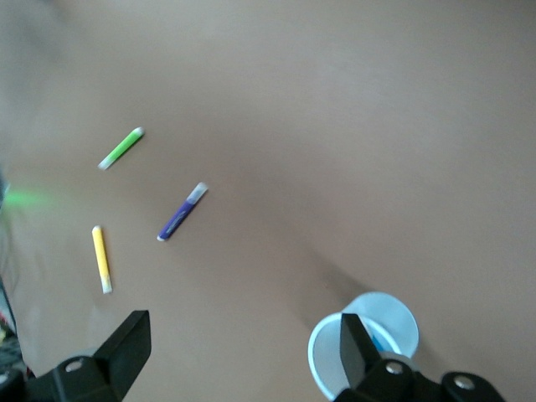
[request] What's the depth of the purple marker at (199, 190) in this frame?
[reply] 0.502 metres
[request] how to center the jaws on the purple marker at (199, 190)? left or right, up or down, how much
[reply] 0.095 metres left, 0.038 metres up
